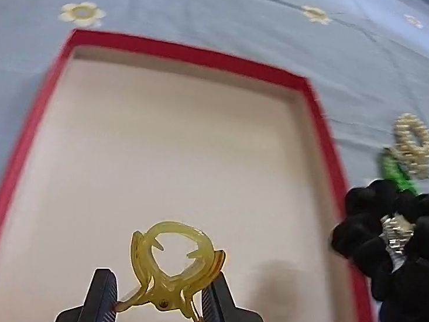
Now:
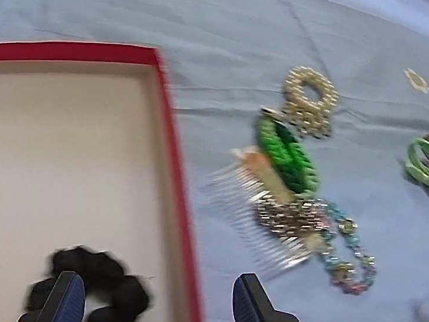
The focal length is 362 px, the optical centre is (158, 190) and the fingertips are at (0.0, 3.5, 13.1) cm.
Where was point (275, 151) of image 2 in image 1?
[401, 185]
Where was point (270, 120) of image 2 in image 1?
[390, 158]
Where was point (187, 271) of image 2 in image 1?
[353, 286]
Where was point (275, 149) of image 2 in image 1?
[400, 184]
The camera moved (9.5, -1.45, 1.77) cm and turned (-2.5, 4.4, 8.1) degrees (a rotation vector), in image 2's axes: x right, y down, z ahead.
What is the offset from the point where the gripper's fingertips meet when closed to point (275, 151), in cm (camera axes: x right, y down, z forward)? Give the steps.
Same point in image 1: (401, 185)
Lens distortion: too large to triangulate
Depth ≈ 25.7 cm
Right of the camera ≈ 8.7 cm
Down from the camera ≈ -2.9 cm
Offset = (right, down, depth) - fingertips = (8.7, -2.9, 25.7) - (0.0, 3.5, 13.1) = (8.7, -6.4, 12.6) cm
Between the fingers? no
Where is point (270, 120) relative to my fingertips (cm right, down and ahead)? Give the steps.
Same point in image 1: (390, 158)
Lens distortion: too large to triangulate
Depth ≈ 28.1 cm
Right of the camera ≈ 9.1 cm
Down from the camera ≈ -5.7 cm
Offset = (right, down, depth) - fingertips = (9.1, -5.7, 28.1) - (0.0, 3.5, 13.1) = (9.1, -9.2, 15.0) cm
Between the fingers? no
